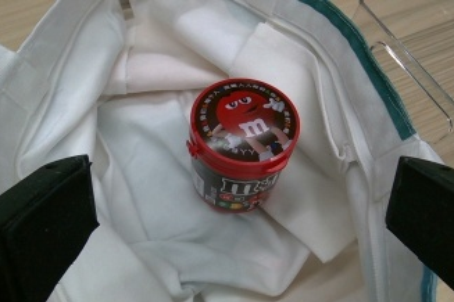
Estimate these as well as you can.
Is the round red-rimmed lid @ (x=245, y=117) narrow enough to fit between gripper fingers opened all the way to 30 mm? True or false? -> False
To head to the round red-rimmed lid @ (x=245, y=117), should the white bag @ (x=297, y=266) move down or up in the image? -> Up
